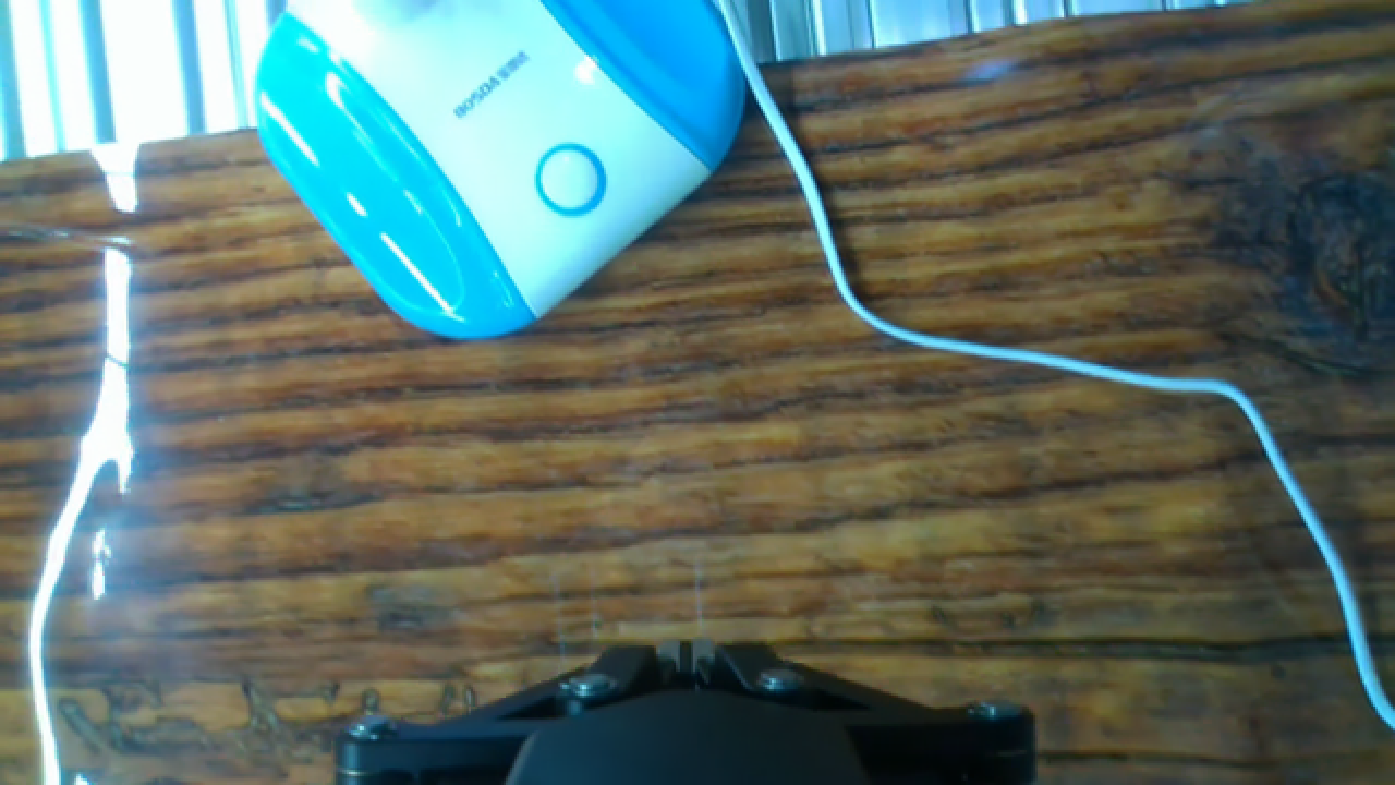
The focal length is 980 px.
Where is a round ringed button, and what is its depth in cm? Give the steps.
Location: (569, 177)
Endpoints: (545, 154), (597, 206)
Span in pixels = √((597 - 545)² + (206 - 154)²) = 74 px
True span ≈ 2.7 cm
Distance from the camera = focal length × true span / span in pixels = 980 × 2.7 / 74 = 35.8 cm
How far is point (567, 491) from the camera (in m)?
0.398
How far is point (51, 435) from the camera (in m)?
0.410
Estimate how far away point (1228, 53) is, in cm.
38.4
